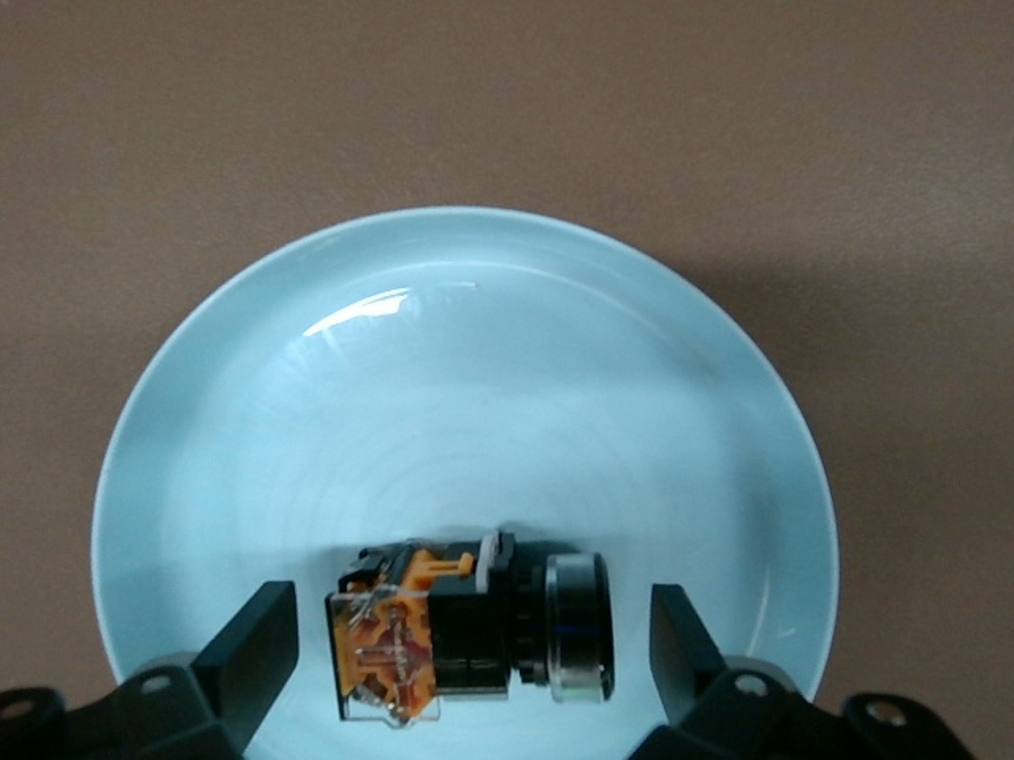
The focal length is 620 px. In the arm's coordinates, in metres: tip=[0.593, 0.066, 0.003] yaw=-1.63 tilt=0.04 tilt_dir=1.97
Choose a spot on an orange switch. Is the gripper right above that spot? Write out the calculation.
Orange switch: at (458, 640)
Going straight down, the gripper lands at: (473, 618)
Gap right in the image ≈ -0.001 m
Gap up in the image ≈ 0.006 m, after correcting for the viewing angle (in raw pixels, the point is below the landing spot)
Image right, in the arm's axes = (cos(yaw), sin(yaw)) = (cos(-1.63), sin(-1.63)) = (-0.059, -0.998)
Image up, in the arm's axes = (-sin(yaw), cos(yaw)) = (0.998, -0.059)
Move = gap right × image right + gap up × image up = -0.001 × (-0.059, -0.998) + 0.006 × (0.998, -0.059) = (0.006, 0.001) m
Goal = tip + move = (0.593, 0.066) + (0.006, 0.001) = (0.599, 0.067) m
Length of the move = √(0.006² + 0.001²) = 0.006 m
Lined up (within 0.02 m)? 0.006 < 0.02, so yes
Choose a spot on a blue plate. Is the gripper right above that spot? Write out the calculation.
Blue plate: at (474, 380)
Going straight down, the gripper lands at: (473, 618)
Gap right in the image ≈ 0.001 m
Gap up in the image ≈ 0.064 m
Image right, in the arm's axes = (cos(yaw), sin(yaw)) = (cos(-1.63), sin(-1.63)) = (-0.059, -0.998)
Image up, in the arm's axes = (-sin(yaw), cos(yaw)) = (0.998, -0.059)
Move = gap right × image right + gap up × image up = 0.001 × (-0.059, -0.998) + 0.064 × (0.998, -0.059) = (0.064, -0.005) m
Goal = tip + move = (0.593, 0.066) + (0.064, -0.005) = (0.657, 0.061) m
Length of the move = √(0.064² + (-0.005)²) = 0.064 m
Lined up (within 0.02 m)? 0.064 ≥ 0.02, so no
